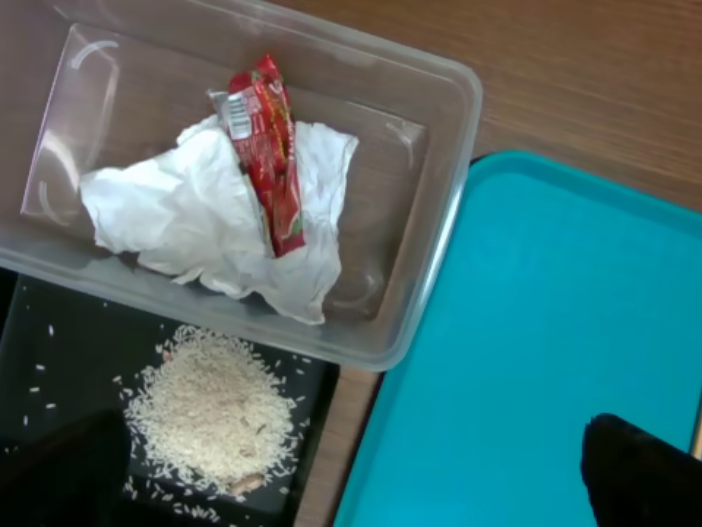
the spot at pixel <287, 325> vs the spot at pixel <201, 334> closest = The spot at pixel <287, 325>.
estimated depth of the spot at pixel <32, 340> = 14.6 inches.
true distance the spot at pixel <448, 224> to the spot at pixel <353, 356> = 3.7 inches.
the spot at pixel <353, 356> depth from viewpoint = 10.9 inches.
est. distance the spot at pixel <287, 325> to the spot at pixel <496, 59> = 10.2 inches.
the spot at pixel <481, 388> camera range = 14.7 inches.
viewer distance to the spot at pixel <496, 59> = 14.5 inches.
